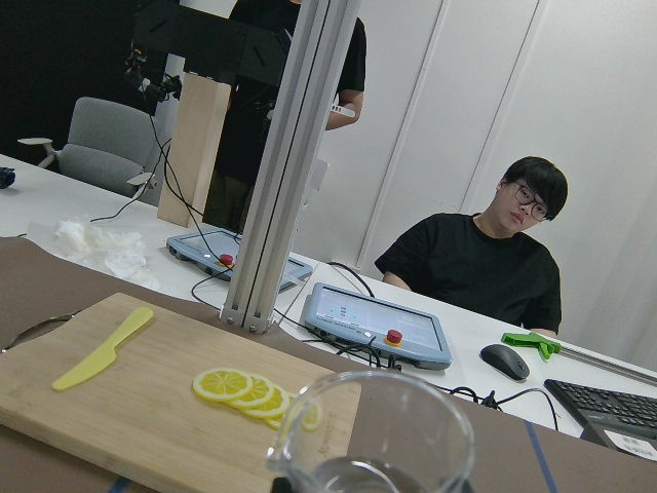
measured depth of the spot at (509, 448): 0.566 m.
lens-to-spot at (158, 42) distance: 1.199 m.
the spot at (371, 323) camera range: 0.979 m.
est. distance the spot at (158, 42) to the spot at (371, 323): 0.877 m.
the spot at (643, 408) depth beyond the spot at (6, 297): 0.430 m.
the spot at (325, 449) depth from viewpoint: 0.134 m.
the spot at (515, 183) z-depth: 1.466 m.
